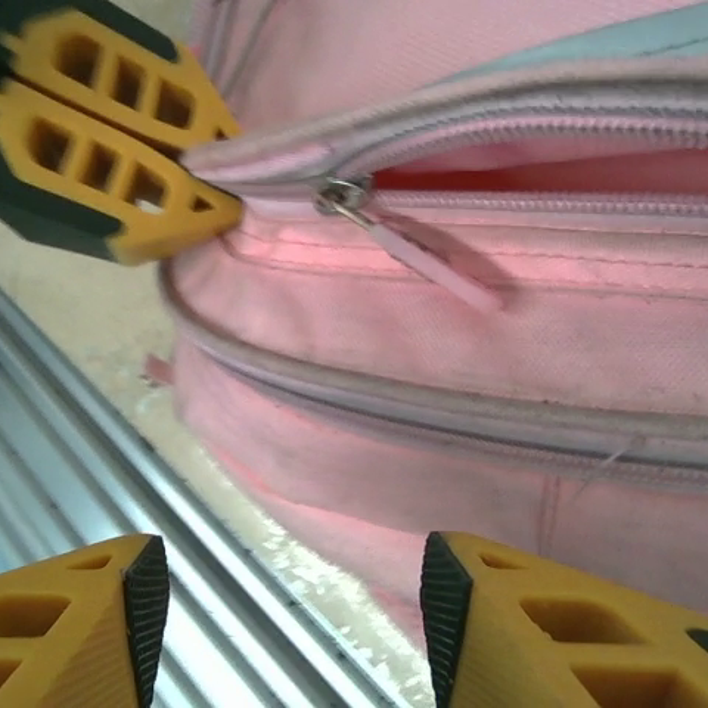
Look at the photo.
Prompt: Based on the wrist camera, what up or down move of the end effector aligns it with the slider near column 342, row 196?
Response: up 4.6 cm

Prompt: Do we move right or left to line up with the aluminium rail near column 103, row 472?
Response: left

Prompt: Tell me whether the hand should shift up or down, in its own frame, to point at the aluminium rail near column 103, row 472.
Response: down

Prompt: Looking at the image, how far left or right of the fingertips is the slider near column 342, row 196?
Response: right 1.0 cm

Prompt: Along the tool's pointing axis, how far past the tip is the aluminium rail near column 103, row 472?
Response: about 19.1 cm

